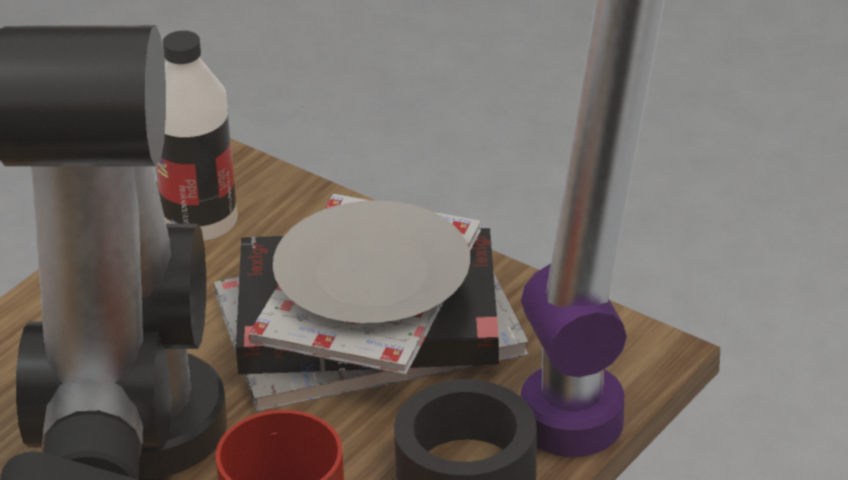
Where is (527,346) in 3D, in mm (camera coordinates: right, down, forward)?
(82, 84, 1970)

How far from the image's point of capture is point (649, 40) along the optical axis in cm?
167.4

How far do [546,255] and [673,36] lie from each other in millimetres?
528

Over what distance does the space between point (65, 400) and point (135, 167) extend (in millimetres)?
197

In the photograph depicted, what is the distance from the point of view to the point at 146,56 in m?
1.577

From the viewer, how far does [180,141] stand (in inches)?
79.79

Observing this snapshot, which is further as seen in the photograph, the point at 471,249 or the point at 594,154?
the point at 471,249

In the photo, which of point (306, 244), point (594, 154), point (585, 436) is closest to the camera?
point (594, 154)

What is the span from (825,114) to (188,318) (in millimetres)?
1731

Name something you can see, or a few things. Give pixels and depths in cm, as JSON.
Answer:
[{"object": "bottle", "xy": [195, 142], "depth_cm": 202.8}]

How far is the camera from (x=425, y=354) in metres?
1.924

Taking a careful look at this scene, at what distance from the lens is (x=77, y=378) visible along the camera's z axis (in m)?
1.757

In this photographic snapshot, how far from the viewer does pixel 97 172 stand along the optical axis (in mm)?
1621

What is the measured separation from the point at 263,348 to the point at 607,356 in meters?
0.275

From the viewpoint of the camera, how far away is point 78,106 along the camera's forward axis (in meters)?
1.573

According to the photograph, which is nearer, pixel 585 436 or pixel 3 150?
pixel 3 150

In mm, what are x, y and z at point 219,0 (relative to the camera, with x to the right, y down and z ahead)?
(-296, -346, 3611)

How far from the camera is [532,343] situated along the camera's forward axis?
6.472ft
